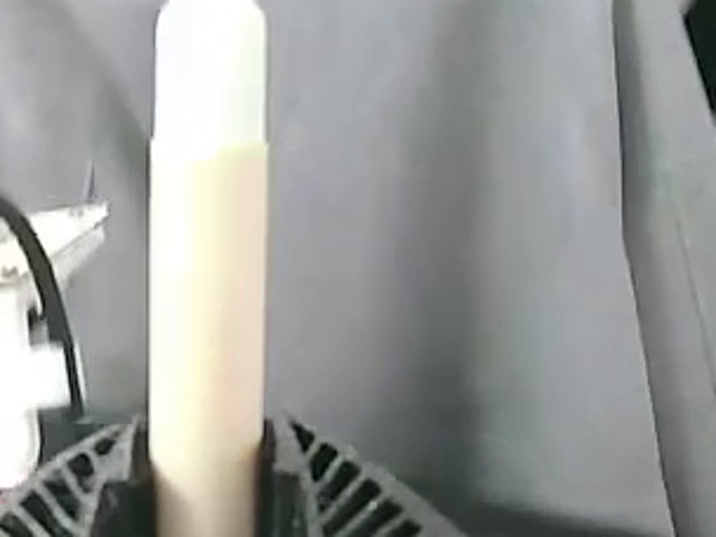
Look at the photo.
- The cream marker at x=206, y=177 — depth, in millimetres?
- 116 millimetres
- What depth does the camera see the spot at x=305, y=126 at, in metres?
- 0.621 metres
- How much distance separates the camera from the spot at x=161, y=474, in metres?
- 0.123 metres
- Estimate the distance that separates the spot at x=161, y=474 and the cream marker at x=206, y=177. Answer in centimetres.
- 3.5 centimetres
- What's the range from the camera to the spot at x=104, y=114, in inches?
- 26.5 inches
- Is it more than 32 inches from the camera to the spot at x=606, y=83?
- no
